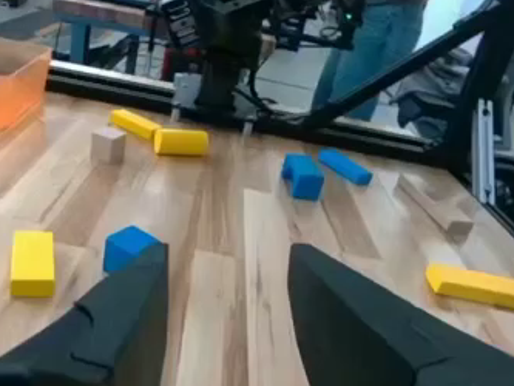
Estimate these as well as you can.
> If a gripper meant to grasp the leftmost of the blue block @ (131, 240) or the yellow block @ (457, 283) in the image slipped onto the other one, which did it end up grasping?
the yellow block
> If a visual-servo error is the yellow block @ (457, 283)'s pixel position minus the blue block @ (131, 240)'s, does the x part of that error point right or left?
right
